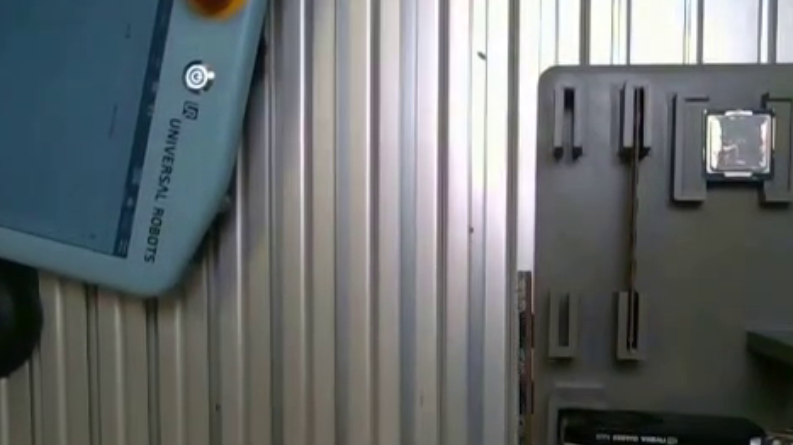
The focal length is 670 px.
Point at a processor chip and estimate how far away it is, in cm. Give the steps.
Location: (736, 135)
Opposite edges: (739, 111), (739, 179)
Span in pixels = 179 - 111 = 68 px
Actual span ~ 3.5 cm
Depth = focal length * actual span / span in pixels = 670 * 3.5 / 68 = 34.5 cm
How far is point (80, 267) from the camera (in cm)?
37.4
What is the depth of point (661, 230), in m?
0.36
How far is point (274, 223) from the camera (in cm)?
39.4
